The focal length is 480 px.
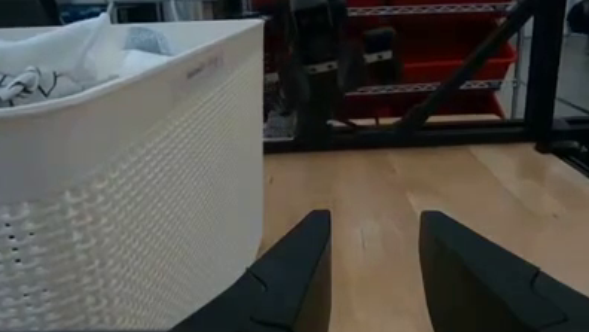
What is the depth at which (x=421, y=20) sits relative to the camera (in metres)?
2.041

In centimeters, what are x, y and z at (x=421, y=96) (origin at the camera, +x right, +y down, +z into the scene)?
(55.3, -30.3, 204.1)

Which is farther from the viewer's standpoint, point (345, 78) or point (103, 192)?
point (345, 78)

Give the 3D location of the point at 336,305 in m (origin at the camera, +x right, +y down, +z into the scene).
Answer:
(0.035, 0.113, 0.392)

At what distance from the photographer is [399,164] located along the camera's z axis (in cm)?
68.6

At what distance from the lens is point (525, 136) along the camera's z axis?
2.431 feet

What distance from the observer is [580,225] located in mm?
488

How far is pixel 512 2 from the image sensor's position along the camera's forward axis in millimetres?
1963

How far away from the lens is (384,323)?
1.207 feet

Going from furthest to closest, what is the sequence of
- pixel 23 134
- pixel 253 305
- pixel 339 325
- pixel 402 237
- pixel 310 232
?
pixel 402 237 → pixel 339 325 → pixel 23 134 → pixel 310 232 → pixel 253 305

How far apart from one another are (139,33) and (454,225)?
0.341m

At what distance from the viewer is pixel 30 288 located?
7.04 inches

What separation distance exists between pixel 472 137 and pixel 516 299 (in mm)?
733

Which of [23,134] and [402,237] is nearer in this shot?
[23,134]

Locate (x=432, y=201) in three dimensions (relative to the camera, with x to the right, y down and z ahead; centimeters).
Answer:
(16.5, 4.3, 56.5)

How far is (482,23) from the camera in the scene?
205.4 centimetres

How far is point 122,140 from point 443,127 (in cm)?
66.9

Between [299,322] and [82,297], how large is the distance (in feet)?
0.495

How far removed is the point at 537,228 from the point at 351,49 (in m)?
0.281

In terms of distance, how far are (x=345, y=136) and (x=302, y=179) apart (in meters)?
0.141

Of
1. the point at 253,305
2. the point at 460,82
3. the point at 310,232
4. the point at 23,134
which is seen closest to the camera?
the point at 253,305

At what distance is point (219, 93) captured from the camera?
0.289 meters

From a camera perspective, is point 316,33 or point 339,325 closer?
point 339,325
